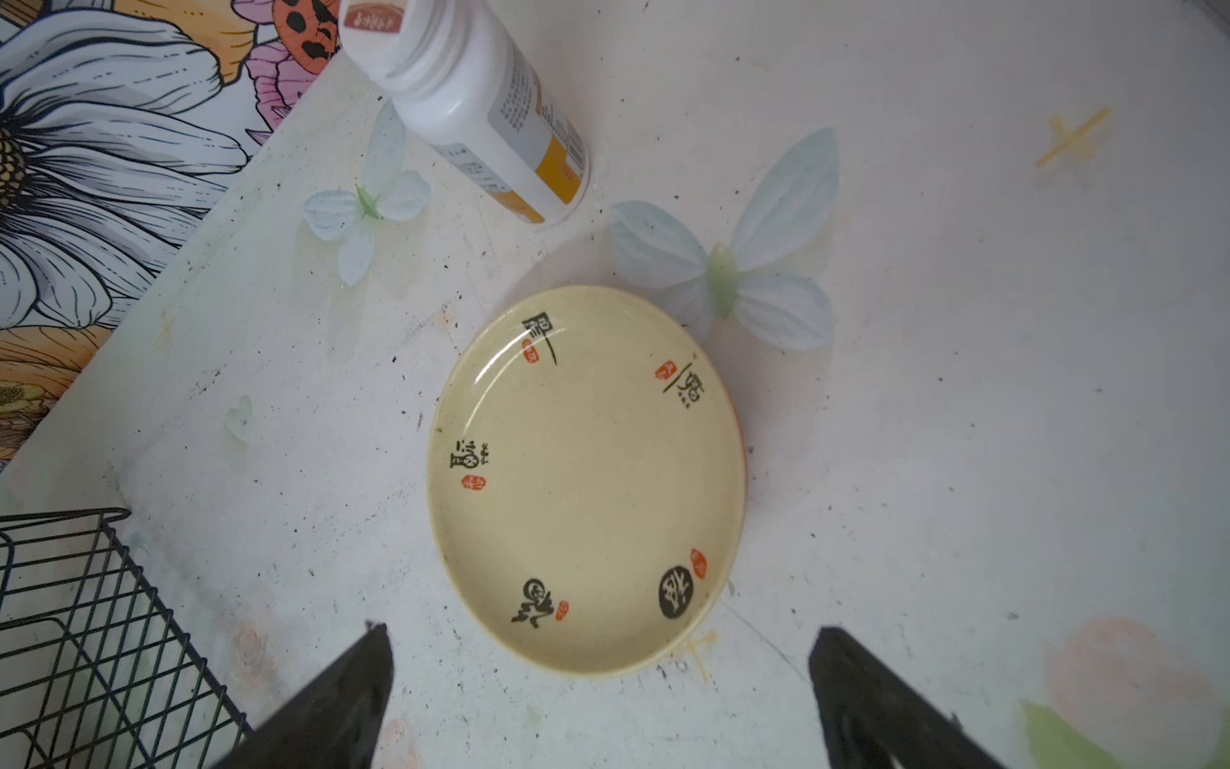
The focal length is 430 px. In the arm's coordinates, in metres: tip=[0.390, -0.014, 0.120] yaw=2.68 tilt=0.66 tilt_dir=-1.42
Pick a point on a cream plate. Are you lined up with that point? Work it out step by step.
Cream plate: pixel (587, 468)
Spot straight below the gripper: (683, 555)
Error right in the picture ≈ -0.047 m
Error up in the picture ≈ 0.029 m
Picture right, in the arm's axes = (cos(yaw), sin(yaw)) = (cos(2.68), sin(2.68)) = (-0.895, 0.445)
Picture up, in the arm's axes = (-sin(yaw), cos(yaw)) = (-0.445, -0.895)
Move = error right · picture right + error up · picture up = -0.047 · (-0.895, 0.445) + 0.029 · (-0.445, -0.895) = (0.029, -0.047) m
New position = tip + move = (0.390, -0.014) + (0.029, -0.047) = (0.419, -0.061) m
Length of the move = √(0.029² + (-0.047)²) = 0.055 m
Lined up (within 0.02 m)? 0.055 ≥ 0.02, so no
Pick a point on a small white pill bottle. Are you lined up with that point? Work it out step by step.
Small white pill bottle: pixel (437, 52)
Spot straight below the gripper: (683, 555)
Error right in the picture ≈ -0.060 m
Error up in the picture ≈ 0.160 m
Picture right, in the arm's axes = (cos(yaw), sin(yaw)) = (cos(2.68), sin(2.68)) = (-0.895, 0.445)
Picture up, in the arm's axes = (-sin(yaw), cos(yaw)) = (-0.445, -0.895)
Move = error right · picture right + error up · picture up = -0.060 · (-0.895, 0.445) + 0.160 · (-0.445, -0.895) = (-0.018, -0.170) m
New position = tip + move = (0.390, -0.014) + (-0.018, -0.170) = (0.372, -0.184) m
Length of the move = √((-0.018)² + (-0.170)²) = 0.171 m
Lined up (within 0.02 m)? 0.171 ≥ 0.02, so no
